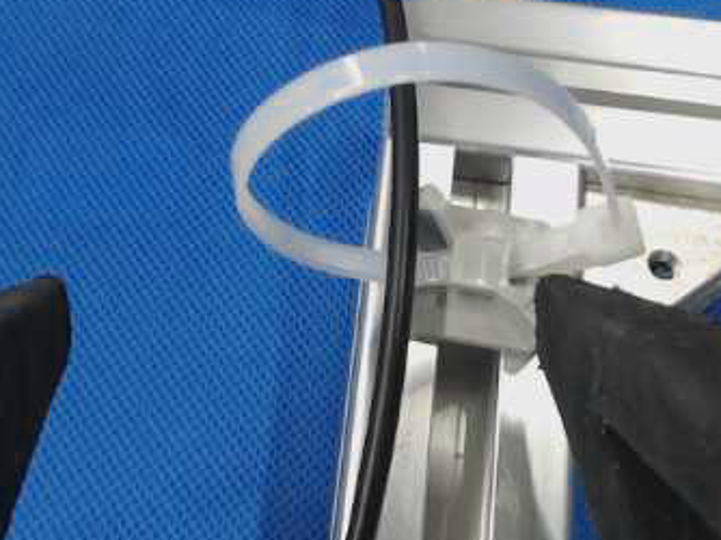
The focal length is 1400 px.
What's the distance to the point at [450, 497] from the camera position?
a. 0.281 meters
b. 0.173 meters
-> b
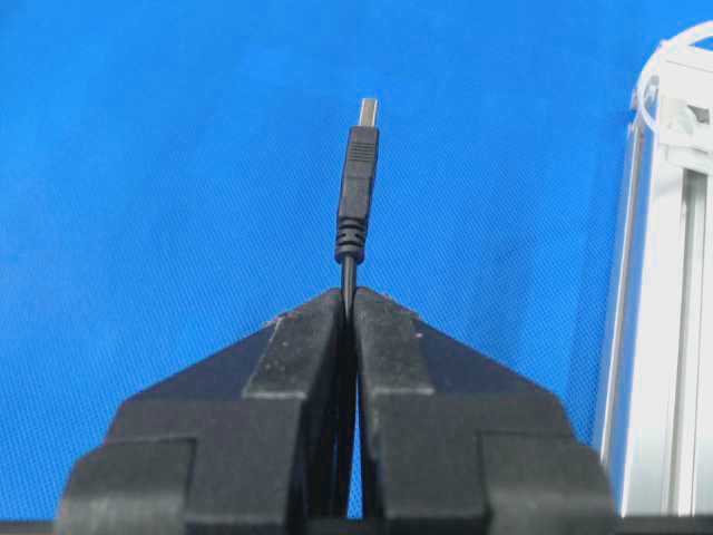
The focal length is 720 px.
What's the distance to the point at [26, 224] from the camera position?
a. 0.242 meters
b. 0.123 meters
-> a
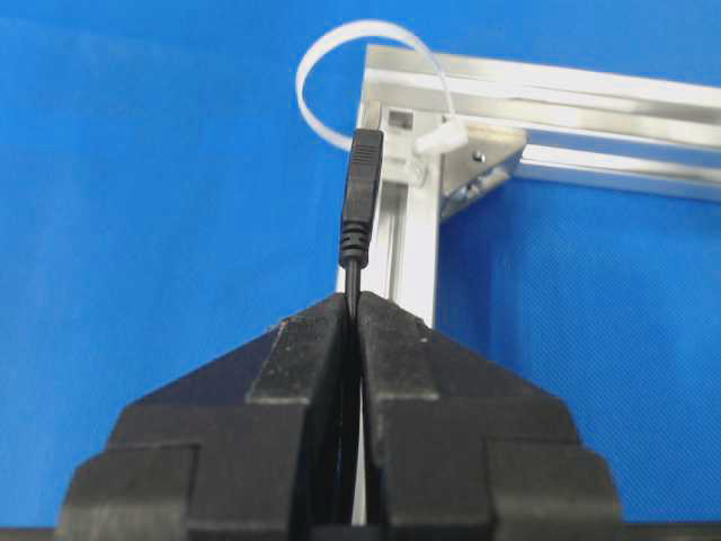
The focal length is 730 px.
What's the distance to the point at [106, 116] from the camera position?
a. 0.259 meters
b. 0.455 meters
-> a
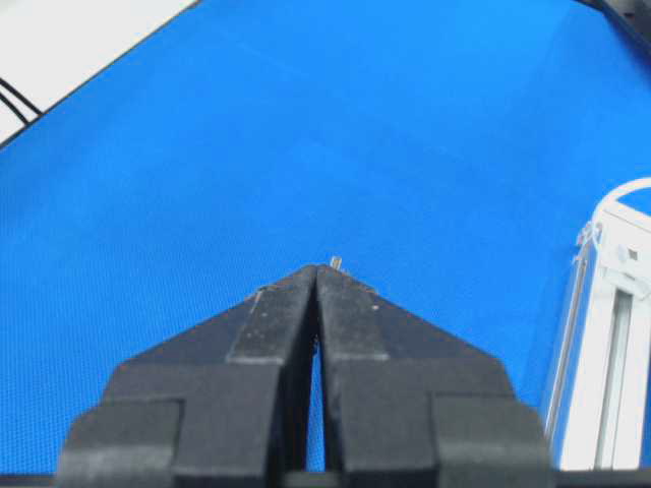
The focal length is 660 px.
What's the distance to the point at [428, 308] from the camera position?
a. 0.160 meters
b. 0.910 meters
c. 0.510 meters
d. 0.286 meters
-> d
